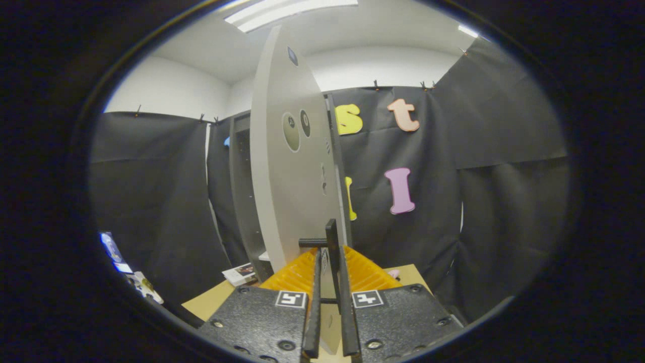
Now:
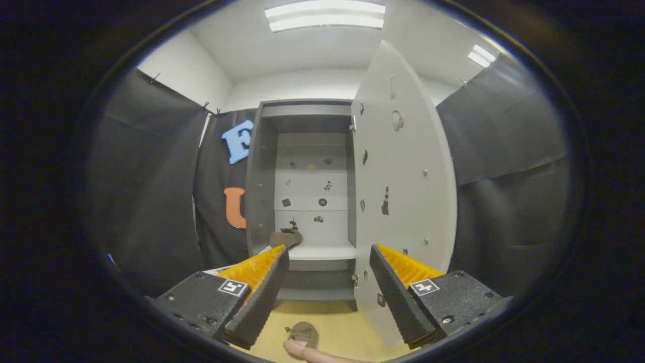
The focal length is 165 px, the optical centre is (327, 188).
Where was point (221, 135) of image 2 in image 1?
[223, 142]
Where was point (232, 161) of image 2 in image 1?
hidden
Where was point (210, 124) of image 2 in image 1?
[212, 133]
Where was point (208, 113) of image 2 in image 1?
[207, 123]
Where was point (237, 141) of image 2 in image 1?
hidden
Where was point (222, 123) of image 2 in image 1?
[223, 130]
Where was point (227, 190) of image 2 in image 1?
hidden
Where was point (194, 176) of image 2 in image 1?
[208, 184]
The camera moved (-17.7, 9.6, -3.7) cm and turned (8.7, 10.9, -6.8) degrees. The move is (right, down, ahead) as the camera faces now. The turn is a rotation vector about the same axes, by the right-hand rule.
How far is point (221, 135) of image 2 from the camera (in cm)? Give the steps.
Same point in image 1: (223, 142)
Lens distortion: too large to triangulate
Depth ≈ 104.4 cm
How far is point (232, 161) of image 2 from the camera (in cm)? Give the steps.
Same point in image 1: hidden, so can't triangulate
Depth ≈ 101.2 cm
